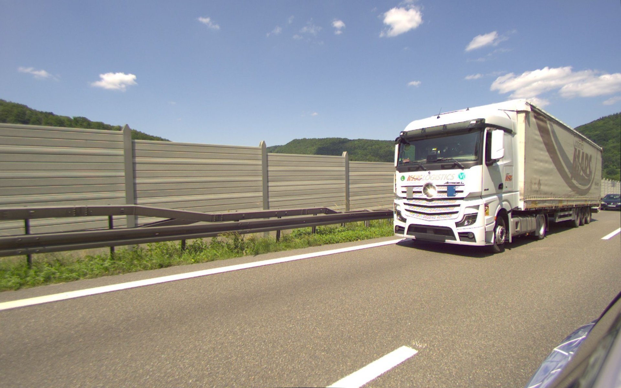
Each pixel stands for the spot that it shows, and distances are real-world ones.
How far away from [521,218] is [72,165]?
11485mm

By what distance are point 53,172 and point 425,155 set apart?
970 cm

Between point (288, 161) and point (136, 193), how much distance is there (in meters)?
4.91

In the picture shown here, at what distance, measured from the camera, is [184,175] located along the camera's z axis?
29.2 ft

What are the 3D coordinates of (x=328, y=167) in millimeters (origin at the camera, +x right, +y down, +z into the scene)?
(854, -856, 12478)

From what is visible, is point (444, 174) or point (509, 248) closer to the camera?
point (444, 174)

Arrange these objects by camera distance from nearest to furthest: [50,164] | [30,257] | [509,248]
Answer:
[30,257] → [50,164] → [509,248]

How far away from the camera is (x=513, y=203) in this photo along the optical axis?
8.40 m

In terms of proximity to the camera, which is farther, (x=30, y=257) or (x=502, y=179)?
(x=502, y=179)

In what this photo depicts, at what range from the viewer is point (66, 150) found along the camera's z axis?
7211 mm

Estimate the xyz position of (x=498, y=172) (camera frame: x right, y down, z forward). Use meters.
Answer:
(4.92, -0.44, 8.20)

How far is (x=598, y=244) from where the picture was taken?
9.26m

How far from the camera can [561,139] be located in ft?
37.9

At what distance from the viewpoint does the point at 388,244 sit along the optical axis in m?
9.00

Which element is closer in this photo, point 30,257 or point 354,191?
point 30,257

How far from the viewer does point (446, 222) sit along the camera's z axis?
313 inches

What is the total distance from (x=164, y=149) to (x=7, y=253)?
4.12 metres

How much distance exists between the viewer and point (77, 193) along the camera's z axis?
7.38 meters

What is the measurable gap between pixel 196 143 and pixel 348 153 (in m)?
6.26

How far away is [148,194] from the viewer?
27.4 feet

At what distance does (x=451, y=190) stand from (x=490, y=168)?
0.98 metres

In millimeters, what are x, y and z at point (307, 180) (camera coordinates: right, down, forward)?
(26, -350, 11772)

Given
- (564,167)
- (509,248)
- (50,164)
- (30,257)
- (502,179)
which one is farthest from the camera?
(564,167)
